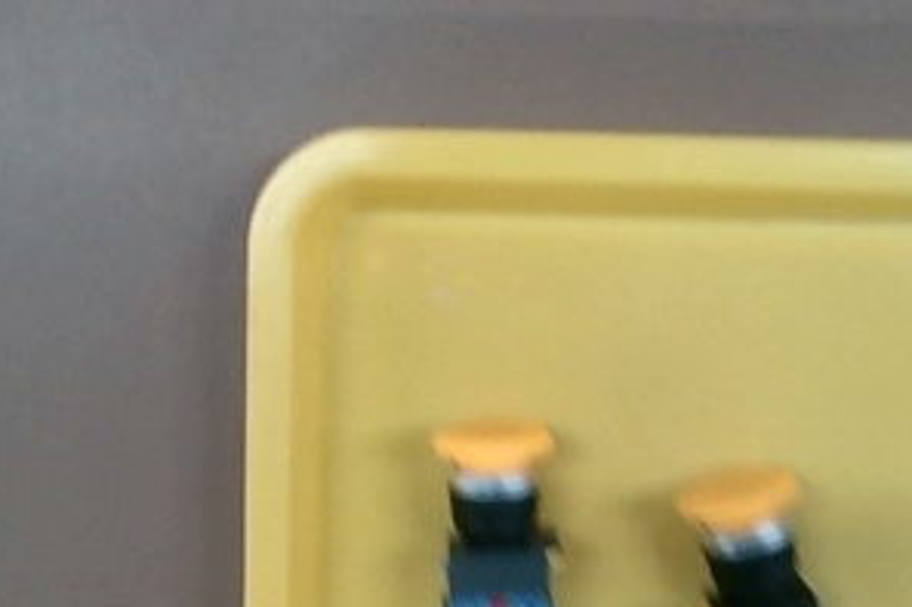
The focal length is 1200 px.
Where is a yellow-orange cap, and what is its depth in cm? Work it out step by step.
Position in the image: (503, 445)
Endpoints: (432, 446), (553, 446)
Size in pixels = 553 − 432 = 121 px
Real size ≈ 3.8 cm
Depth = focal length × real size / size in pixels = 1200 × 3.8 / 121 = 37.7 cm
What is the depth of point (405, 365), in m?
0.403
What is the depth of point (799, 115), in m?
0.383
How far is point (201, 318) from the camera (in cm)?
40.4
